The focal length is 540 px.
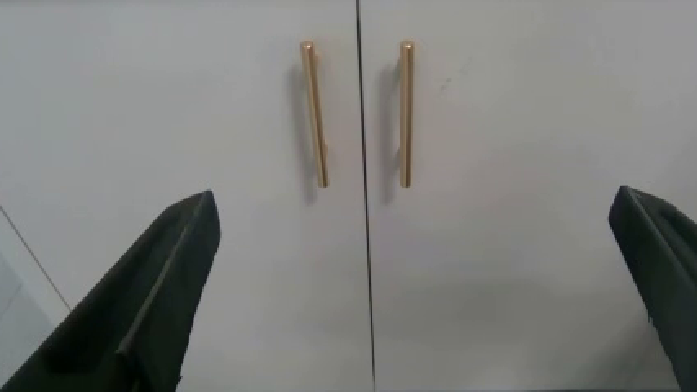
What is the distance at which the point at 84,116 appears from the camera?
511 millimetres

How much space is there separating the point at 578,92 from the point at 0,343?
703 mm

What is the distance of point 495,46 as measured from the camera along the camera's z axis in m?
0.449

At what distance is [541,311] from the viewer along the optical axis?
0.694 m

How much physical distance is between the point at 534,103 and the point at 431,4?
0.137 m

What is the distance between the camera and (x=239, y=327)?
730 millimetres

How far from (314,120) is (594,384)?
0.671m

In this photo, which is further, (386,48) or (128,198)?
(128,198)

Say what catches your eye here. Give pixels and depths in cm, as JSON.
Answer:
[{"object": "cabinet doors", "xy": [511, 178], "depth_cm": 54.5}]

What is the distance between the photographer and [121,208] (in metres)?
0.585

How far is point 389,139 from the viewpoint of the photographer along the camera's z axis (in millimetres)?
515

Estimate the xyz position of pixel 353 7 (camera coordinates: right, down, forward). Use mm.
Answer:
(4, -148, 431)

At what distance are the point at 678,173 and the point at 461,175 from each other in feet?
0.748

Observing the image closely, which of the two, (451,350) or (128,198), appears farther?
(451,350)

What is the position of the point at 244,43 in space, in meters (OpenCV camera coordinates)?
(-0.086, -0.126, 0.455)

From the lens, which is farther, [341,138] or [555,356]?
[555,356]

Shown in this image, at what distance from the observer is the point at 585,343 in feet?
2.447

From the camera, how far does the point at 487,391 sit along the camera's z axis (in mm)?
846
